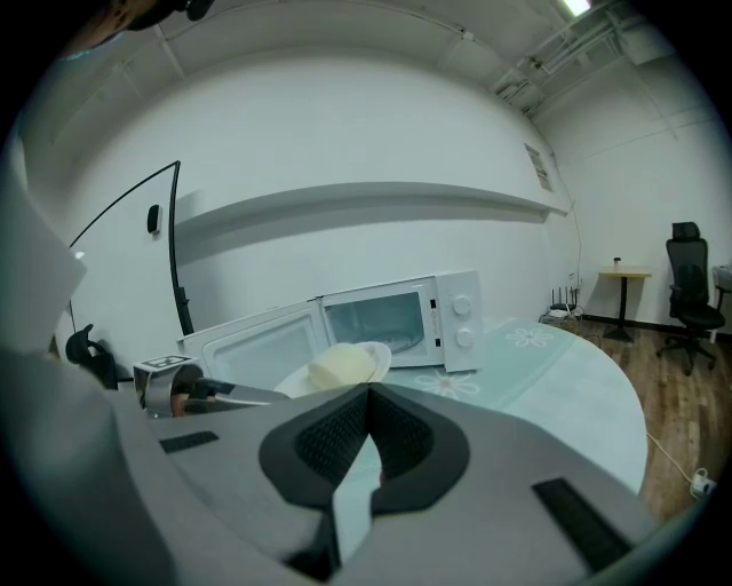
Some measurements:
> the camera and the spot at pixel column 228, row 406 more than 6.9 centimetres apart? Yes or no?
Yes
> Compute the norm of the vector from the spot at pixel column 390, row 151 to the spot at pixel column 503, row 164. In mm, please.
Around 1085 millimetres.
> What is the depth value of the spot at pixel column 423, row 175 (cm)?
Somewhere near 82.1 centimetres.
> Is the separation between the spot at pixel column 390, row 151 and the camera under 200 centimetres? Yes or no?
Yes
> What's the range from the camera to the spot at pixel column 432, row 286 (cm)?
Roughly 40.7 centimetres.
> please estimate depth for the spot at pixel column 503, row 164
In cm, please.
Somewhere near 101.2 centimetres.
